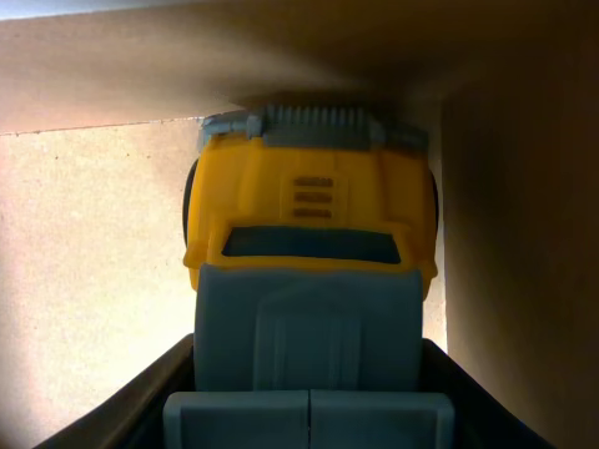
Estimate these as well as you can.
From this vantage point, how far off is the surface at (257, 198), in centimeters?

8.1cm

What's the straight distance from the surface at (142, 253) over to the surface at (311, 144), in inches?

3.5in

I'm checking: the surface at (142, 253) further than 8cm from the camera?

yes

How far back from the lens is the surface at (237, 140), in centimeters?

8.6cm

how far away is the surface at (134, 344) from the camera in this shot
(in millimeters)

152mm

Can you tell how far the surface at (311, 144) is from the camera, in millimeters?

84mm

